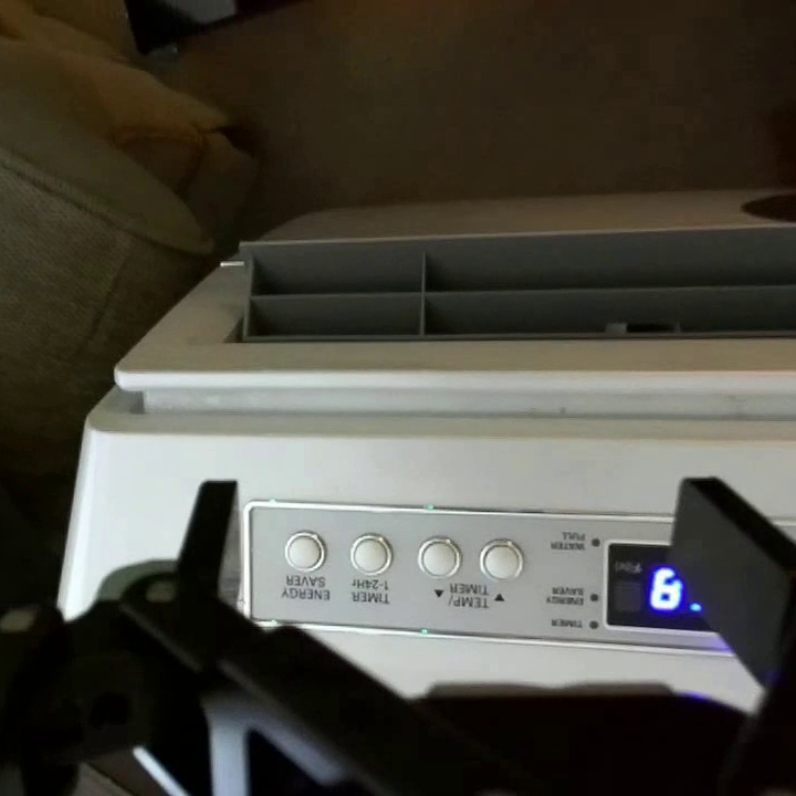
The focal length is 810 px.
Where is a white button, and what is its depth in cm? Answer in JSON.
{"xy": [503, 559], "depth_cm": 29.9}
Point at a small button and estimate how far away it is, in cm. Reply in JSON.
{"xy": [306, 545], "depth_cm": 31.4}
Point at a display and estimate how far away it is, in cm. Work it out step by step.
Position in the image: (650, 600)
Edges: (657, 629), (660, 546)
Apparent size = √((660 - 657)² + (629 - 546)²) = 83 px
Physical size ≈ 3.0 cm
Depth = focal length × physical size / apparent size = 810 × 3.0 / 83 = 29.3 cm
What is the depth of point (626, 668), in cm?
29.3
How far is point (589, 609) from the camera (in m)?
0.294
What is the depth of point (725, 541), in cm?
14.2
